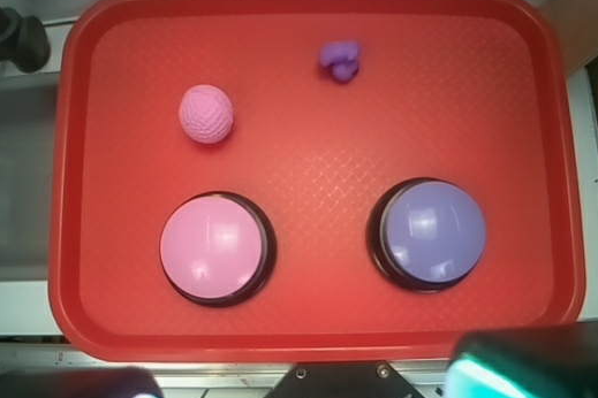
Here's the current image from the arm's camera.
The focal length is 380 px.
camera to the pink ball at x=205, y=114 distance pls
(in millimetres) About 275 millimetres
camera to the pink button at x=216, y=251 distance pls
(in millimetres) About 263 millimetres
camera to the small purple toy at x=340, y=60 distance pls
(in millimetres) About 283 millimetres
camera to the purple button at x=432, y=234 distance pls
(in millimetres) About 265 millimetres
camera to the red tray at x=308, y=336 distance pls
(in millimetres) About 286 millimetres
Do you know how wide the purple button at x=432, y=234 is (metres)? About 0.076 metres
